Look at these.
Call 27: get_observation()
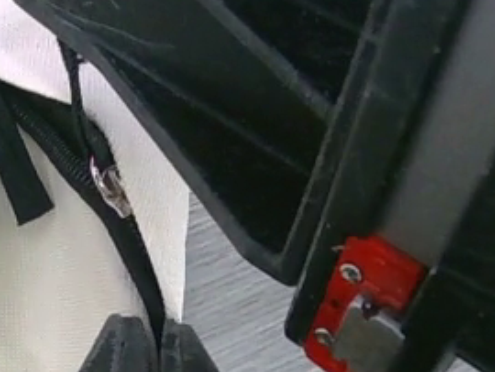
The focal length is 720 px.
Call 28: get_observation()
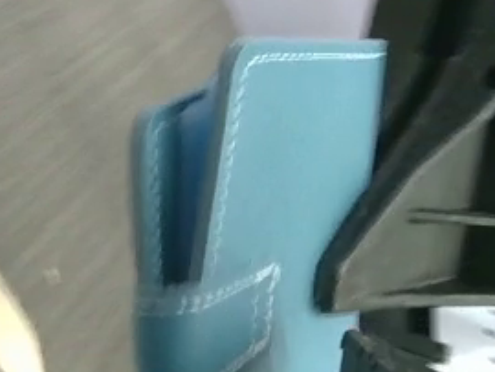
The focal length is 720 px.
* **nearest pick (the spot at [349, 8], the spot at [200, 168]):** The spot at [200, 168].
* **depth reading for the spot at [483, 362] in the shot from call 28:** 435 mm.
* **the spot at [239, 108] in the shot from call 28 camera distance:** 128 mm.
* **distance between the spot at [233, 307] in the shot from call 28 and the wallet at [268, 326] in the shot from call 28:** 15 mm.
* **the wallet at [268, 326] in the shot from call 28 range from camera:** 149 mm.
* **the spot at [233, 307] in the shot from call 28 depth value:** 137 mm.
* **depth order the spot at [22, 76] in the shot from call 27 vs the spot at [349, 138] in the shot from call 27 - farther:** The spot at [22, 76] in the shot from call 27.
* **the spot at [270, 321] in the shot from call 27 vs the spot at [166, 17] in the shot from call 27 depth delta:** 123 mm.
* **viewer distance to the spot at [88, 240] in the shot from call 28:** 423 mm.
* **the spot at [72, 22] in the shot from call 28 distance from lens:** 460 mm.
